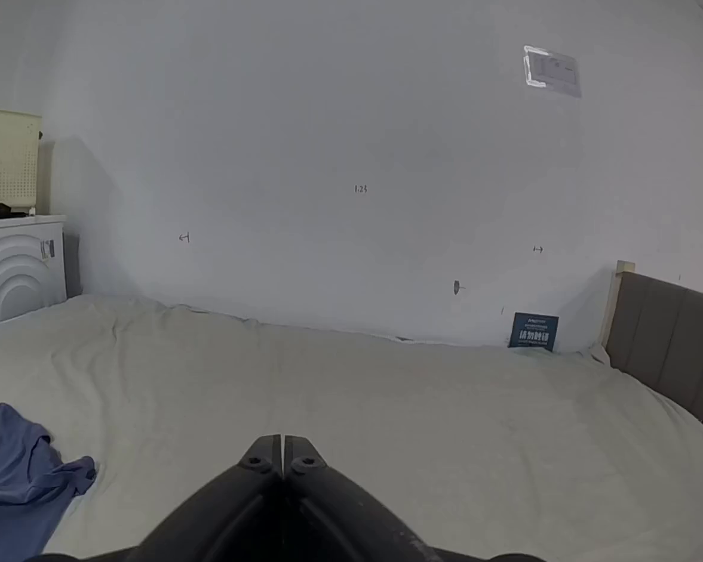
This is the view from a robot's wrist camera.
<question>From the camera, how far is point column 6, row 281?</question>
<answer>The camera is 0.782 m from point column 6, row 281.</answer>
<question>How far is point column 92, row 284 from where the picture was taken?</question>
<answer>It's roughly 1.223 m from the lens.</answer>
<question>When you look at this picture and think about how far things are from the camera, which would you say is nearer, point column 458, row 299 or point column 389, row 391?</question>
<answer>Point column 389, row 391 is in front.</answer>
<question>Estimate how far from the lens point column 277, row 108 is.</question>
<answer>Its depth is about 1.038 m.</answer>
